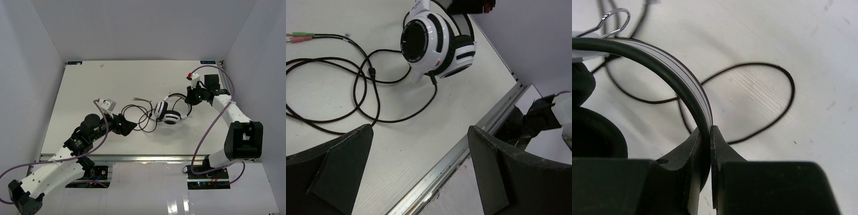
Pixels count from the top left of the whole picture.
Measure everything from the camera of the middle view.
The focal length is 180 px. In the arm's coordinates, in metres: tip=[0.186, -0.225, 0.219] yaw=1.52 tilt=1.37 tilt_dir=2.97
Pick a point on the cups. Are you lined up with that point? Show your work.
Cups: at (435, 40)
Where the gripper would land if lowered straight down: (364, 162)
Offset right in the picture ~ 0.040 m
Offset up in the picture ~ 0.154 m
Picture right, in the arm's axes = (cos(yaw), sin(yaw)) = (cos(1.52), sin(1.52)) = (0.051, 0.999)
Picture up, in the arm's axes = (-sin(yaw), cos(yaw)) = (-0.999, 0.051)
Move = offset right * picture right + offset up * picture up = 0.040 * (0.051, 0.999) + 0.154 * (-0.999, 0.051) = (-0.152, 0.048) m
Target = tip + move = (0.186, -0.225) + (-0.152, 0.048) = (0.034, -0.177) m
Distance to move = sqrt((-0.152)**2 + 0.048**2) = 0.159 m
Lined up (within 0.02 m)? 0.159 >= 0.02, so no
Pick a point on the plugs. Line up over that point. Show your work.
Plugs: at (301, 38)
Where the gripper would land if lowered straight down: (364, 162)
Offset right in the picture ~ -0.150 m
Offset up in the picture ~ 0.209 m
Picture right, in the arm's axes = (cos(yaw), sin(yaw)) = (cos(1.52), sin(1.52)) = (0.051, 0.999)
Picture up, in the arm's axes = (-sin(yaw), cos(yaw)) = (-0.999, 0.051)
Move = offset right * picture right + offset up * picture up = -0.150 * (0.051, 0.999) + 0.209 * (-0.999, 0.051) = (-0.216, -0.139) m
Target = tip + move = (0.186, -0.225) + (-0.216, -0.139) = (-0.030, -0.364) m
Distance to move = sqrt((-0.216)**2 + (-0.139)**2) = 0.257 m
Lined up already (within 0.02 m)? 0.257 >= 0.02, so no
